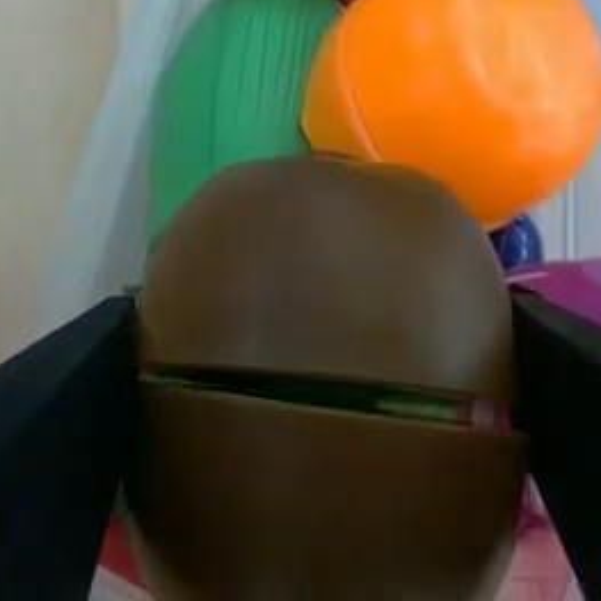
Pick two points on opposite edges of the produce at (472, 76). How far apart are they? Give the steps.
Real size ≈ 4.9 cm
Endpoints: (343, 17), (599, 134)
Size in pixels = √((599 - 343)² + (134 - 17)²) = 281 px
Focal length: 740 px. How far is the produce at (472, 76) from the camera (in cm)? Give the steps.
Depth = focal length · real size / size in pixels = 740 · 4.9 / 281 = 12.9 cm
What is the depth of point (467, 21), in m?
0.120
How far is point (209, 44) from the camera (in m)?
0.151
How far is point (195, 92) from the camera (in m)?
0.148
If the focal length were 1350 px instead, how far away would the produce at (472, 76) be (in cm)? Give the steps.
Depth = focal length · real size / size in pixels = 1350 · 4.9 / 281 = 23.5 cm
